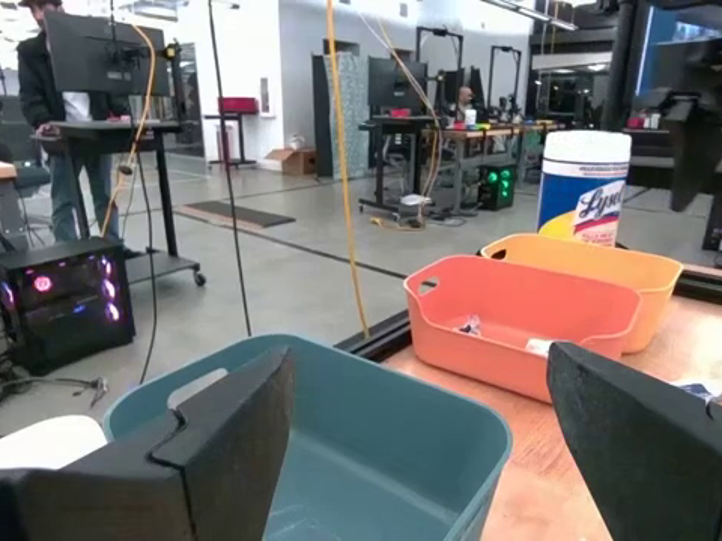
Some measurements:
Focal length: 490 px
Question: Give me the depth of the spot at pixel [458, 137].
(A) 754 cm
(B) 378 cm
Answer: B

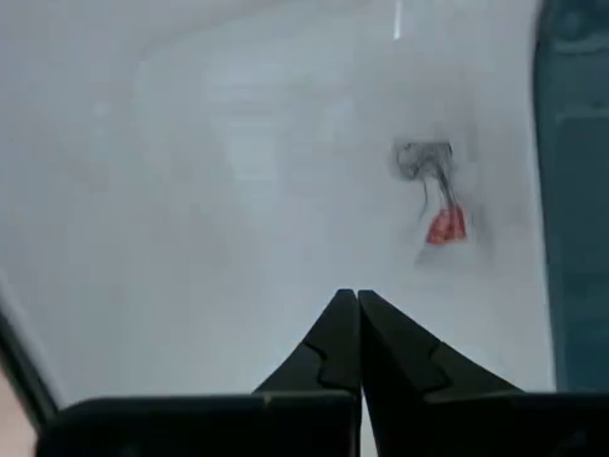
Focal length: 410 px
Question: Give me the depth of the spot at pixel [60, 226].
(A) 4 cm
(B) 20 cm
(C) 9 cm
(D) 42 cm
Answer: B

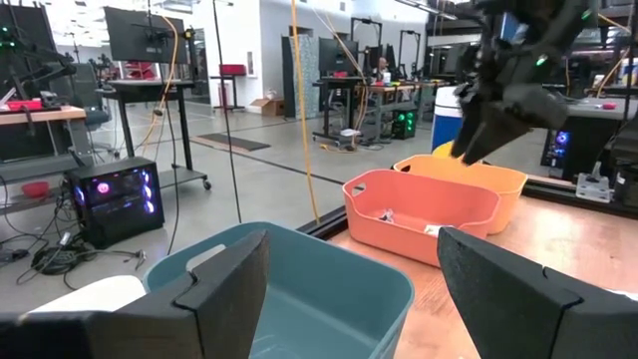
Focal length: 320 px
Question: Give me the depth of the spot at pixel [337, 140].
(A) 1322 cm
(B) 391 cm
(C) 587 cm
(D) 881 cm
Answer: B

